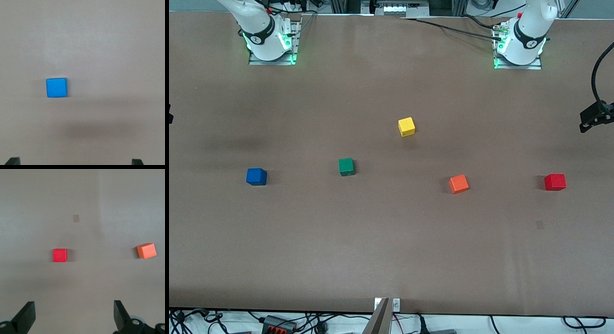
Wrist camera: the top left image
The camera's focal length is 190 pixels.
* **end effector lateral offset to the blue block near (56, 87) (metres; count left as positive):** 0.074
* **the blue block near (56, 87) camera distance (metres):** 0.499
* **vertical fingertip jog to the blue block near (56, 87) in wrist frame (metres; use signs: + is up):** 0.039
